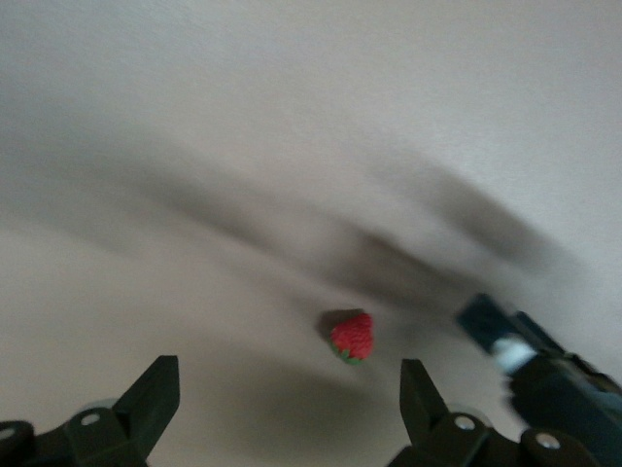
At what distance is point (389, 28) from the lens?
0.704ft

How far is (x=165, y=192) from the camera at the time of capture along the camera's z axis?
236 millimetres

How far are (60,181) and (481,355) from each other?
32.7 centimetres

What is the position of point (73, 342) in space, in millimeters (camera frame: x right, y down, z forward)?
(-172, 75, 266)

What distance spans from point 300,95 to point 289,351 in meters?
0.18

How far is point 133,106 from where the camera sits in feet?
0.71

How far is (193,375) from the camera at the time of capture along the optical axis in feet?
0.94

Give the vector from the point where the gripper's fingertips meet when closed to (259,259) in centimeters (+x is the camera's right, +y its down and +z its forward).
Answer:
(-2.6, -4.8, 9.3)

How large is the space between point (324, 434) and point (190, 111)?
27.2 centimetres

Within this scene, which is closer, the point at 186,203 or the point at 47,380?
the point at 186,203

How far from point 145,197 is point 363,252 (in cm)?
14.7

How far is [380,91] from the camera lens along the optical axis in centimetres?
22.6

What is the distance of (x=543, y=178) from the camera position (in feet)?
0.84

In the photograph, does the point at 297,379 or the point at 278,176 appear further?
the point at 297,379

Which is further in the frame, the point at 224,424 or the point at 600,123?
the point at 224,424

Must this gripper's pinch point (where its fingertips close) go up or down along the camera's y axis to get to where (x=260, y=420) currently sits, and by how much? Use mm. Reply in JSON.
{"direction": "down", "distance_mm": 87}

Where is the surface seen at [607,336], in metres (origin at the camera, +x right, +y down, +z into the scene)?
(0.243, 0.081, 0.309)

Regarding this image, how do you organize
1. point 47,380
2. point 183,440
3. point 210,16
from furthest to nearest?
point 183,440 > point 47,380 > point 210,16

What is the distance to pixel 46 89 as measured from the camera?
0.21 meters

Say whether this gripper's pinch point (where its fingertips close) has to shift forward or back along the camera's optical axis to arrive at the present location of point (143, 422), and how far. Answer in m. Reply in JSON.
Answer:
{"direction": "back", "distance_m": 0.044}

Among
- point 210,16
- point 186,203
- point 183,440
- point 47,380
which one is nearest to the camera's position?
point 210,16

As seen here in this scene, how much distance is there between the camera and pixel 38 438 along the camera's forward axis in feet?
0.34

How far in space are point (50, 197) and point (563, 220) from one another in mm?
343

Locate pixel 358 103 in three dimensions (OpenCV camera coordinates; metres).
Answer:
(0.027, -0.081, 0.227)

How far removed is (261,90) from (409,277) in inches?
6.33

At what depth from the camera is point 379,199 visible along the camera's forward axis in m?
0.25

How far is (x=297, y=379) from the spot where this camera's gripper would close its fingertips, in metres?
0.14
